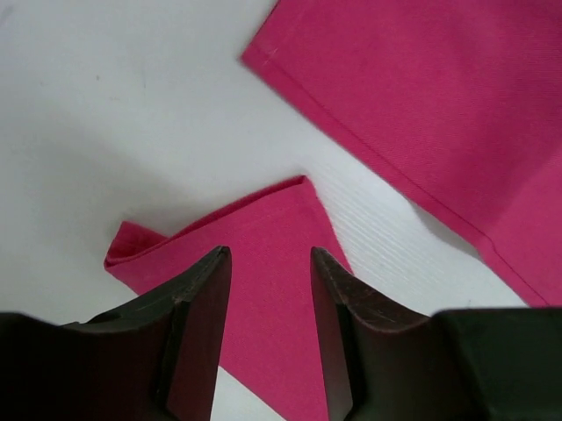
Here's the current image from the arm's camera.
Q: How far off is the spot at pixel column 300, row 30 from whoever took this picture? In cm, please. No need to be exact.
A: 24 centimeters
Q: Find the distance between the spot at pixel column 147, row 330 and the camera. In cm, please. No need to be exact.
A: 6 centimeters
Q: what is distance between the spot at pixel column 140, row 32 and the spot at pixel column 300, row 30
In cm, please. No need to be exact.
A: 11 centimeters
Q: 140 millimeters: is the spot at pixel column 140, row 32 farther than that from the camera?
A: Yes
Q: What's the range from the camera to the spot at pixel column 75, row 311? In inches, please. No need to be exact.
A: 11 inches
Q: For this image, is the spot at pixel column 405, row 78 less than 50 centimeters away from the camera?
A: Yes
